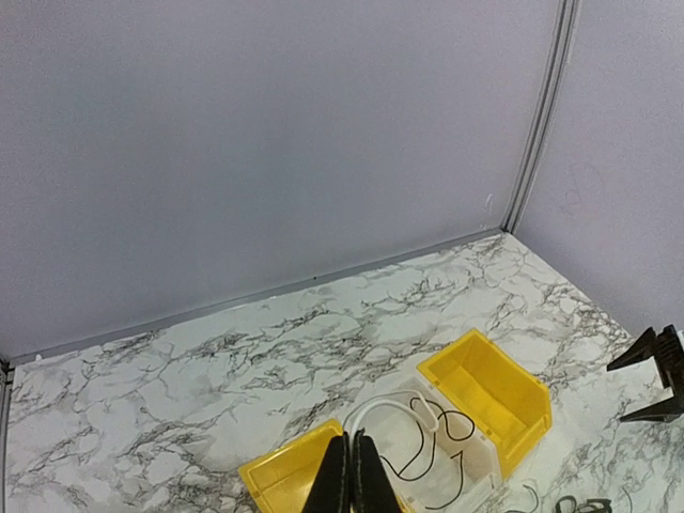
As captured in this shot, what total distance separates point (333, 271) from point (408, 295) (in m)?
0.15

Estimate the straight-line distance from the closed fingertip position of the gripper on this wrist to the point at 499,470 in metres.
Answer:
0.36

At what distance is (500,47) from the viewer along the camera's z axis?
0.56 m

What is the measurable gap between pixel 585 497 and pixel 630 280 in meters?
0.49

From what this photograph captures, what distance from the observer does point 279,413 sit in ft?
1.47

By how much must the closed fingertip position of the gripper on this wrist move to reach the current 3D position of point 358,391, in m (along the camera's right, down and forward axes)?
(0.013, 0.126, 0.392)

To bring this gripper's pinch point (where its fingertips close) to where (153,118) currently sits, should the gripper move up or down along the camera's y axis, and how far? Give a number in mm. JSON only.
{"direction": "up", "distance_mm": 239}

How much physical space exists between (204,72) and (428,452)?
0.56m

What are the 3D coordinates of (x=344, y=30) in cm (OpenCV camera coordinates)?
(-0.6, -32.7, 43.5)

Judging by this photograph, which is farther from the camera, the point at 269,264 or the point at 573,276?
the point at 573,276

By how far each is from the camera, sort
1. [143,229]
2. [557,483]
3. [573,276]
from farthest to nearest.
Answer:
[573,276]
[143,229]
[557,483]

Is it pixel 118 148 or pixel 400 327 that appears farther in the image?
pixel 400 327

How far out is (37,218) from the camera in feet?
1.22

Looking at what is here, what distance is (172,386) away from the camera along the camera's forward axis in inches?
18.06

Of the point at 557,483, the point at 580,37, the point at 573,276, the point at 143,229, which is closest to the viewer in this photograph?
the point at 557,483

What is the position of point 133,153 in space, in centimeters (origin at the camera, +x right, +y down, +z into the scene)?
(-28.3, -14.5, 40.2)

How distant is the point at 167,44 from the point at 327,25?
0.21m

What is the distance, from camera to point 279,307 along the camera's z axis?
1.983 feet

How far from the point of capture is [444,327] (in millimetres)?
592

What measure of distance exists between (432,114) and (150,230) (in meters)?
0.50

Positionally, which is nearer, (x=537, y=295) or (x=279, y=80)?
(x=279, y=80)

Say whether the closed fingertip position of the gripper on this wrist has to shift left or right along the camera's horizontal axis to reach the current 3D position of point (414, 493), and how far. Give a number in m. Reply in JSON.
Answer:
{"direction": "right", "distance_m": 0.077}

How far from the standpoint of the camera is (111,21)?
293mm

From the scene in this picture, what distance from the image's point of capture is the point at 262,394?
1.536 feet

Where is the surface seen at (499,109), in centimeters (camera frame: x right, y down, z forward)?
(30.9, -31.6, 65.1)

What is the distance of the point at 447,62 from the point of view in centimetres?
53.6

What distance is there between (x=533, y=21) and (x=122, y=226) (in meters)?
0.83
